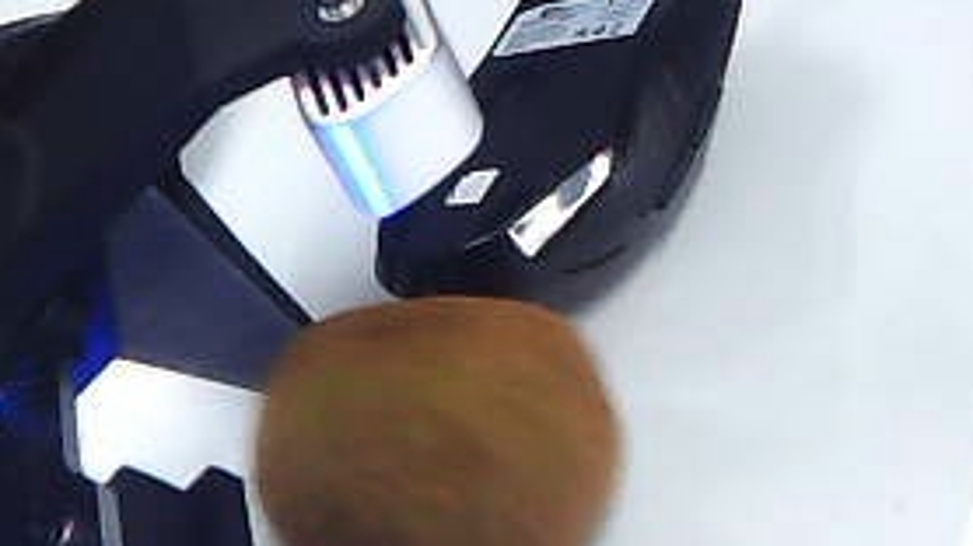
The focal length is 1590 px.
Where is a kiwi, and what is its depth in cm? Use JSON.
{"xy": [435, 456], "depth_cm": 28.6}
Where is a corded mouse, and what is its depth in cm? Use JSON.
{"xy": [600, 89], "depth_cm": 35.1}
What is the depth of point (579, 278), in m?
0.374
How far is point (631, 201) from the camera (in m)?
0.339
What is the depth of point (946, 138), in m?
0.390
